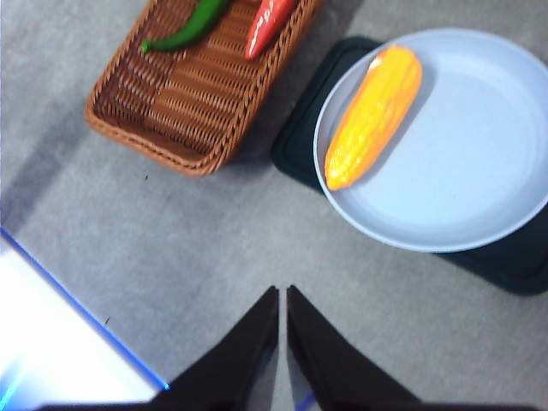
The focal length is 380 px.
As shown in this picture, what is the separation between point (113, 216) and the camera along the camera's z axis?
440 millimetres

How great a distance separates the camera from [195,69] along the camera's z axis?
0.46 m

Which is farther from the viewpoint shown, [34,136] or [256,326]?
[34,136]

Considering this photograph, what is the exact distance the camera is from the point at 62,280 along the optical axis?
43.5 cm

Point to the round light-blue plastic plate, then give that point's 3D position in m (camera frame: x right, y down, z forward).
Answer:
[479, 171], at (0.165, -0.027, 0.322)

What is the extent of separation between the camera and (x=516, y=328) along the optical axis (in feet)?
0.94

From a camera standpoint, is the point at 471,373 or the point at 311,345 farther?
the point at 471,373

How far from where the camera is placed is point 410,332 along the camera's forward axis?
1.007 feet

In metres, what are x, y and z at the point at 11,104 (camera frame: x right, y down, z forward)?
(-0.395, -0.147, 0.567)

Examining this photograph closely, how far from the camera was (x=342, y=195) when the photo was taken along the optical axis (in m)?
0.34

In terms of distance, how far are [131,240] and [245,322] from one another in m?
0.36

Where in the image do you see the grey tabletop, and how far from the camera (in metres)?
(213, 257), 0.383 metres

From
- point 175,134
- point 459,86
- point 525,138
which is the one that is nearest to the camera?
point 525,138

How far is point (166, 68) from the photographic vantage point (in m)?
0.47

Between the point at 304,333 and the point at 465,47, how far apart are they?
0.34m

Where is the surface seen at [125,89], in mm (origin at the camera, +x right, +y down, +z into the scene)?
(-178, -132, 444)

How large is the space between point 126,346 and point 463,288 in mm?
315

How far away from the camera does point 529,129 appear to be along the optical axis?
31.8 cm

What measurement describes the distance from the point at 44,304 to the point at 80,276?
0.05 metres
